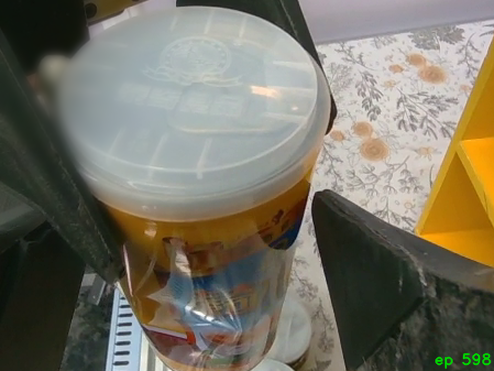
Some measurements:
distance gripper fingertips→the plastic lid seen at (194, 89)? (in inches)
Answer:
2.5
